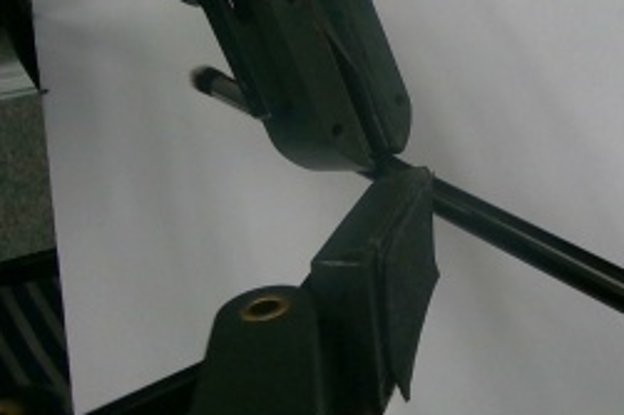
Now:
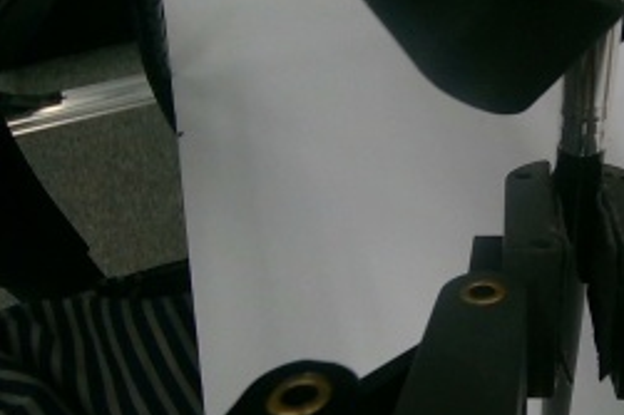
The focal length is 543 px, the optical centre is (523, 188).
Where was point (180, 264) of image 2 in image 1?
[49, 253]
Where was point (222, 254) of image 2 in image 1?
[95, 215]
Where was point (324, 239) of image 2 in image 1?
[212, 198]
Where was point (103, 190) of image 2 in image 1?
out of view
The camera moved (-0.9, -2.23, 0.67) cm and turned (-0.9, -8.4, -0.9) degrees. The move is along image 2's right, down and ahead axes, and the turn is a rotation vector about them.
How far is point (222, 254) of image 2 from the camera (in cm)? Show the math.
In image 1: (95, 215)
Lens distortion: small
With the camera's turn undone = (95, 215) rotated by (0.9, 8.4, 0.9) degrees = (211, 199)
Parallax in y = 199 - 254 = -55 px
Pixels from centre = 199 - 188 = 11 px
Depth = (focal length * move down - pixels from centre * move ahead) / parallax = (543 * (-2.23) - 11 * 0.67) / (-55) = (-1210.89 - 7.37) / (-55) = -1218.26 / (-55) = 22.2 cm
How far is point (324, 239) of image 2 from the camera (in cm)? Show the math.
In image 1: (212, 198)
Lens distortion: small
With the camera's turn undone = (212, 198) rotated by (0.9, 8.4, 0.9) degrees = (310, 185)
Parallax in y = 185 - 239 = -54 px
Pixels from centre = 185 - 188 = -3 px
Depth = (focal length * move down - pixels from centre * move ahead) / parallax = (543 * (-2.23) - (-3) * 0.67) / (-54) = (-1210.89 - (-2.01)) / (-54) = -1208.88 / (-54) = 22.4 cm
